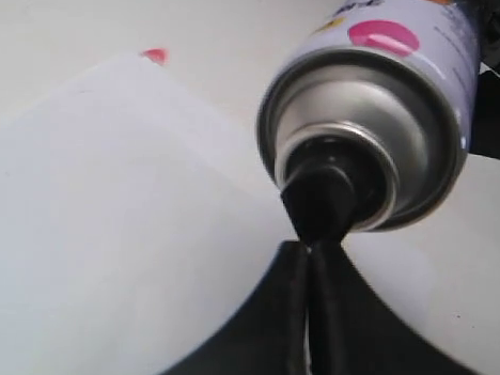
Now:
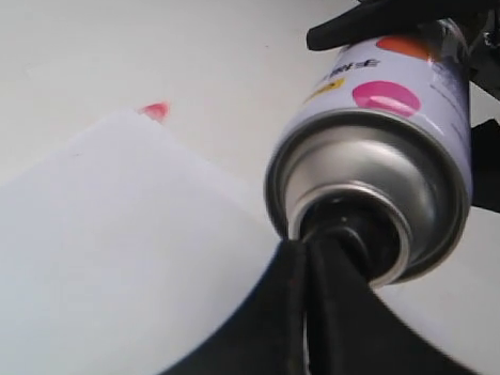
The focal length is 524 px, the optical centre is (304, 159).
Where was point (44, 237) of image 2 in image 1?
[57, 165]
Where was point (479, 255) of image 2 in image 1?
[461, 202]
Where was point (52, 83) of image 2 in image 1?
[54, 24]
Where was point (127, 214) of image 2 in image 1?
[133, 148]
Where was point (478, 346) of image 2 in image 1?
[458, 280]
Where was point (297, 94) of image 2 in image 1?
[290, 46]
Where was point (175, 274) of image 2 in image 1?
[180, 204]
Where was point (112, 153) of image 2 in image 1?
[116, 92]
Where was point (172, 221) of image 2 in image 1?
[175, 157]
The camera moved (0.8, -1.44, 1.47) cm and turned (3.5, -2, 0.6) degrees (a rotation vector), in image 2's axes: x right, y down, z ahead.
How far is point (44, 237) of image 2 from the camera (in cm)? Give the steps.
In image 1: (57, 165)
Lens distortion: small
Without the rotation = (57, 165) rotated by (-3.5, 2, -0.6) degrees = (79, 199)
Parallax in y = 199 - 237 = -38 px
Pixels from centre = 199 - 159 = 40 px
Depth = (focal length × move down - pixels from centre × move ahead) / parallax = (524 × (-1.44) - 40 × 1.47) / (-38) = (-754.56 - 58.8) / (-38) = -813.36 / (-38) = 21.4 cm
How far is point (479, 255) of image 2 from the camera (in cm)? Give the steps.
In image 1: (461, 202)
Lens distortion: small
Without the rotation = (461, 202) rotated by (-3.5, 2, -0.6) degrees = (483, 233)
Parallax in y = 233 - 255 = -22 px
Pixels from centre = 233 - 159 = 74 px
Depth = (focal length × move down - pixels from centre × move ahead) / parallax = (524 × (-1.44) - 74 × 1.47) / (-22) = (-754.56 - 108.78) / (-22) = -863.34 / (-22) = 39.2 cm
